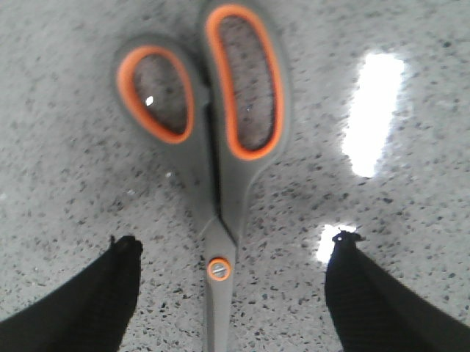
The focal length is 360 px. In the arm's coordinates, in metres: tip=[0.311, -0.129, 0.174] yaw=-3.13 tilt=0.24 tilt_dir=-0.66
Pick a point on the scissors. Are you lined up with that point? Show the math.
Scissors: at (217, 169)
Where the gripper would land: (252, 213)
Offset right in the picture ≈ -0.018 m
Offset up in the picture ≈ 0.019 m
Picture right, in the arm's axes = (cos(yaw), sin(yaw)) = (cos(-3.13), sin(-3.13)) = (-1.000, -0.012)
Picture up, in the arm's axes = (-sin(yaw), cos(yaw)) = (0.012, -1.000)
Move = offset right × picture right + offset up × picture up = -0.018 × (-1.000, -0.012) + 0.019 × (0.012, -1.000) = (0.018, -0.019) m
Target = tip + move = (0.311, -0.129) + (0.018, -0.019) = (0.329, -0.148) m
Length of the move = √(0.018² + (-0.019)²) = 0.026 m
Lined up (within 0.02 m)? 0.026 ≥ 0.02, so no
